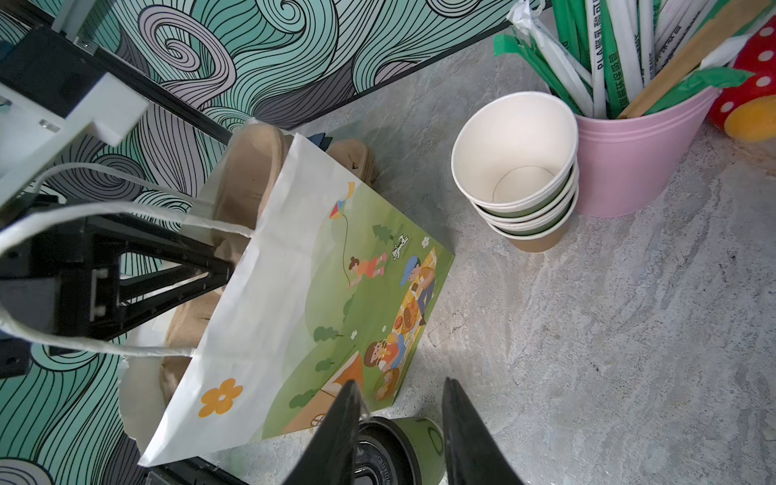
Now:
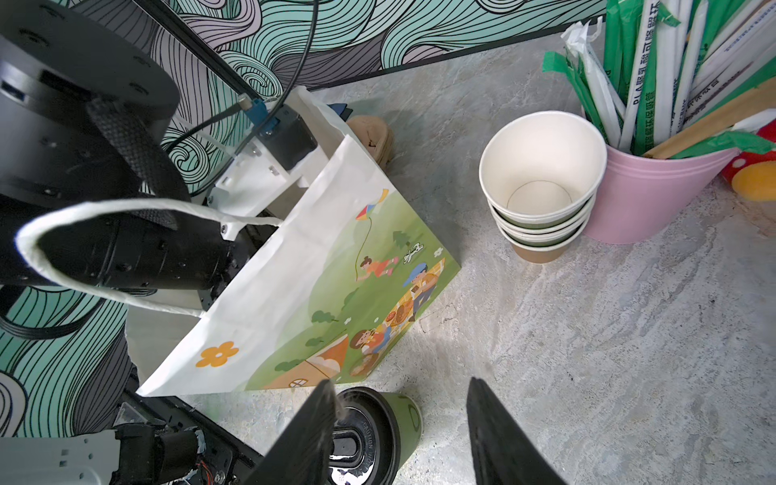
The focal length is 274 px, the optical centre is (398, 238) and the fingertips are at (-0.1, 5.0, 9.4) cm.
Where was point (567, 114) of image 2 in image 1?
[529, 93]
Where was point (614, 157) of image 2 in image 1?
[589, 126]
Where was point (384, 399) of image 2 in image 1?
[397, 427]
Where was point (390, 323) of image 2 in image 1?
[400, 330]
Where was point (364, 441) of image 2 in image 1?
[380, 477]
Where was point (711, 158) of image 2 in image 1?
[690, 105]
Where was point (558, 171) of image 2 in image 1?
[536, 153]
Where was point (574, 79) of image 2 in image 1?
[528, 56]
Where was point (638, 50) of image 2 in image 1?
[589, 14]
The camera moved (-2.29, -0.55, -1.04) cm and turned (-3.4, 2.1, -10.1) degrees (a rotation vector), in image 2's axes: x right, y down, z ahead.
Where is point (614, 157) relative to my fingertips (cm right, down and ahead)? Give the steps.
Same point in image 1: (589, 126)
Lens distortion: small, but non-square pixels can throw off triangulation
Depth ≈ 20.9 cm
Right of the camera ≈ 16.5 cm
Down from the camera ≈ -5.8 cm
From the fingertips = (right, down, depth) - fingertips = (16.5, -5.8, 20.9) - (-0.1, 5.0, 9.4) = (16.6, -10.8, 11.5) cm
Is that point where the fingertips would close? no
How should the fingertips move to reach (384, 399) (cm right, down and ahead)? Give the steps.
Same point in image 1: (397, 427)
Lens distortion: small, but non-square pixels can throw off triangulation
Depth ≈ 27.1 cm
Right of the camera ≈ -1.5 cm
Down from the camera ≈ 15.0 cm
From the fingertips = (right, down, depth) - fingertips = (-1.5, 15.0, 27.1) - (-0.1, 5.0, 9.4) = (-1.4, 10.0, 17.7) cm
Is that point where the fingertips would close? no
